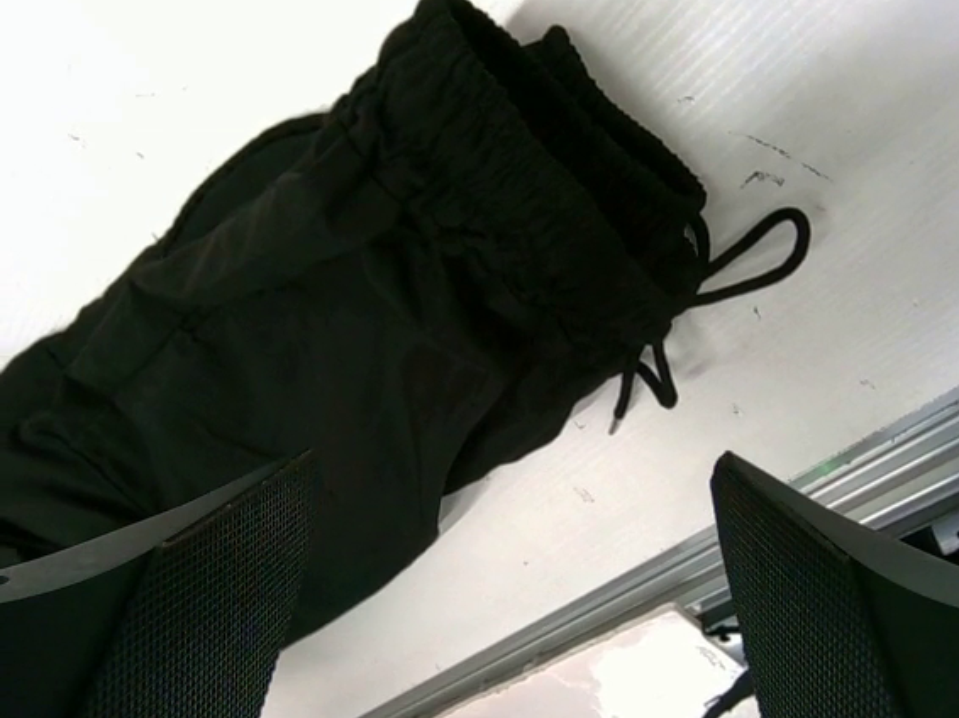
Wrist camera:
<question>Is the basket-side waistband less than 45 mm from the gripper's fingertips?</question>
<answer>no</answer>
